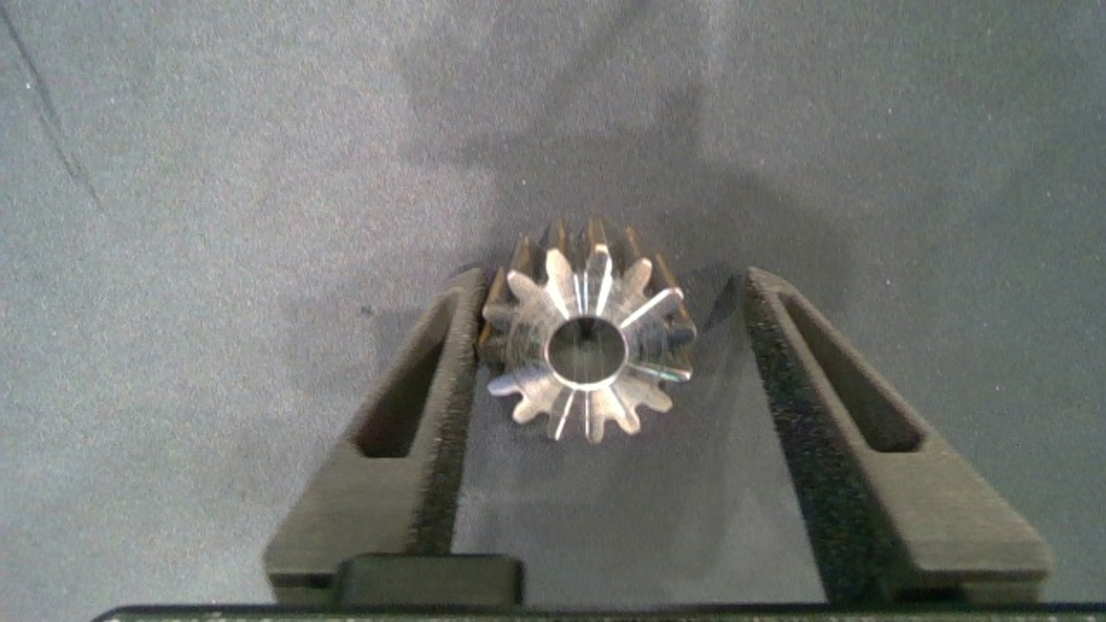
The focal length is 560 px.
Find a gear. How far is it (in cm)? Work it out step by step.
Location: (590, 329)
Edge pixels: (486, 321), (694, 339)
Apparent size = sqrt((694 - 486)^2 + (339 - 321)^2) = 209 px
Actual size ≈ 4.0 cm
Depth = focal length * actual size / apparent size = 560 * 4.0 / 209 = 10.7 cm
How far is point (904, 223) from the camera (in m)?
0.12
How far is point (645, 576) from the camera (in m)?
0.16
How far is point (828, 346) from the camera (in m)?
0.10
